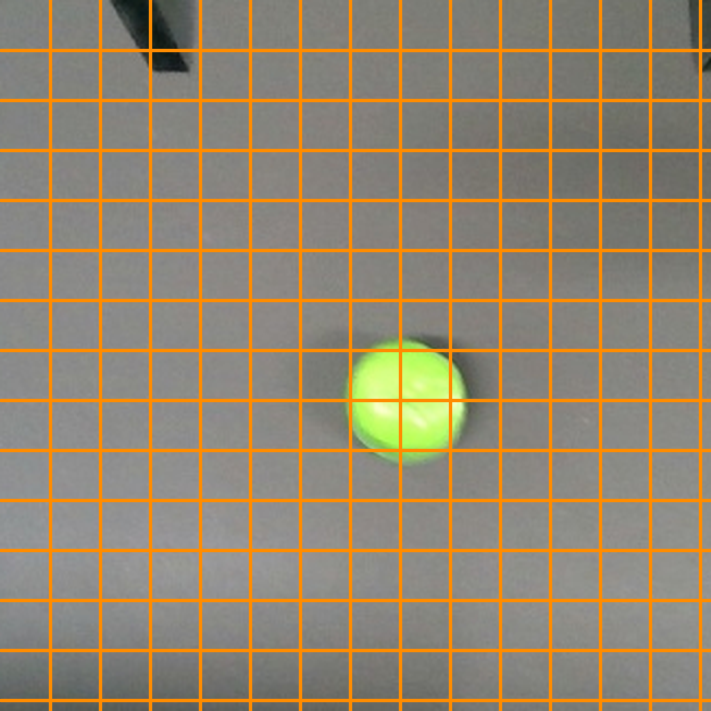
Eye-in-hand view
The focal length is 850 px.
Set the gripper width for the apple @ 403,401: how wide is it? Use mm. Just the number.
76
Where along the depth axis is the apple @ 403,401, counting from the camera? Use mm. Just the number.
514
